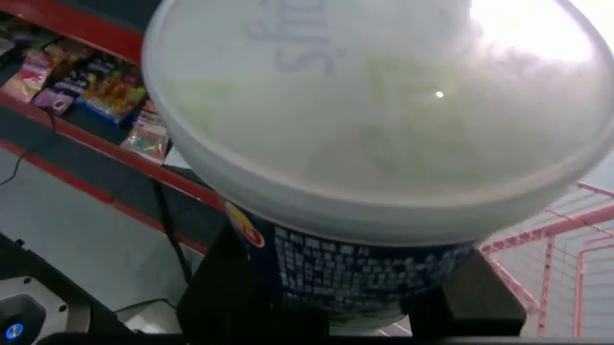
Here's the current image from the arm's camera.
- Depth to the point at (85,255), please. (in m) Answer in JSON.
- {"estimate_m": 1.152}
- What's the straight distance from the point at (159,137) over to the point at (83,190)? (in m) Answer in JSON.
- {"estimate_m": 0.655}
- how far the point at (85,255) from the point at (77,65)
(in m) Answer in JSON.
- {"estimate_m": 0.668}
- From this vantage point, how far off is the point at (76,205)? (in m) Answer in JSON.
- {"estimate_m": 1.237}
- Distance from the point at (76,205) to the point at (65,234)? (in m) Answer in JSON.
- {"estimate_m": 0.114}
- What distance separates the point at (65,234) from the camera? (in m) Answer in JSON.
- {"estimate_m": 1.189}
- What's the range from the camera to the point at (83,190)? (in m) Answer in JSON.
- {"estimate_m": 1.210}
